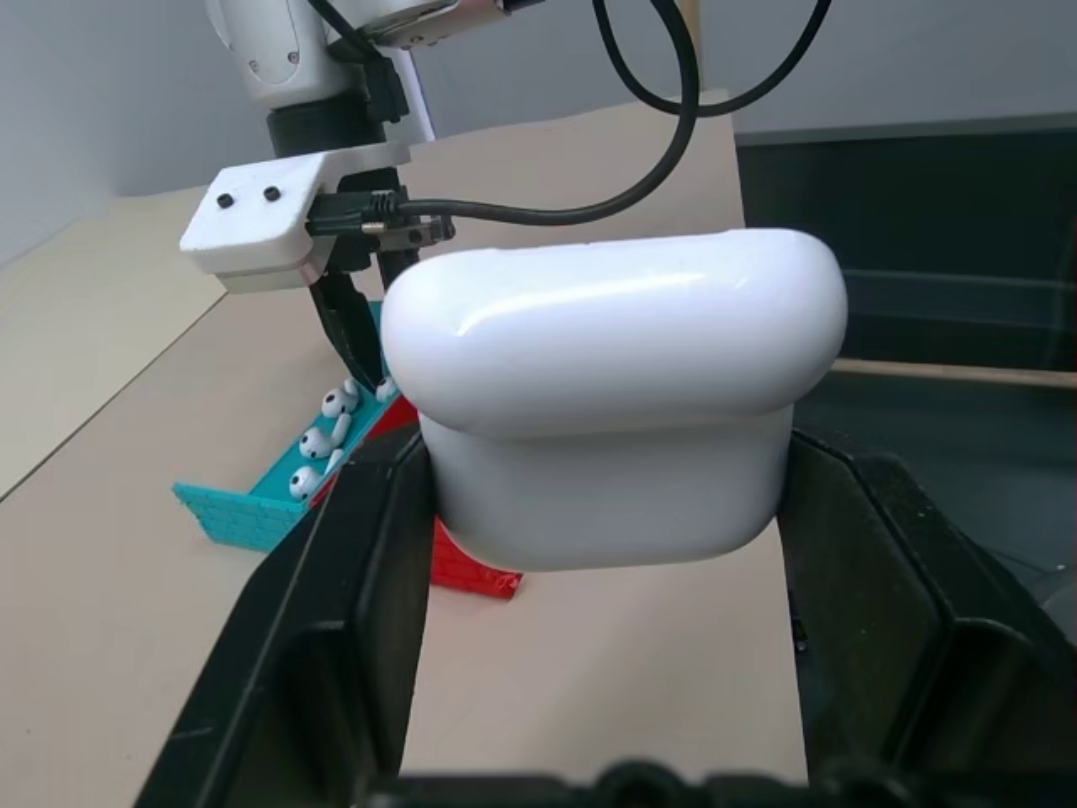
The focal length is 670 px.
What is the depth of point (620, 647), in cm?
19.6
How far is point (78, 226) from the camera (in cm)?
75.7
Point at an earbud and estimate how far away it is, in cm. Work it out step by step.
Pixel: (315, 445)
Edges: (299, 450), (347, 429)
Apparent size = sqrt((347 - 299)**2 + (450 - 429)**2) = 52 px
Actual size ~ 2.3 cm
Depth = focal length * actual size / apparent size = 670 * 2.3 / 52 = 29.6 cm
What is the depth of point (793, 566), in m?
0.090
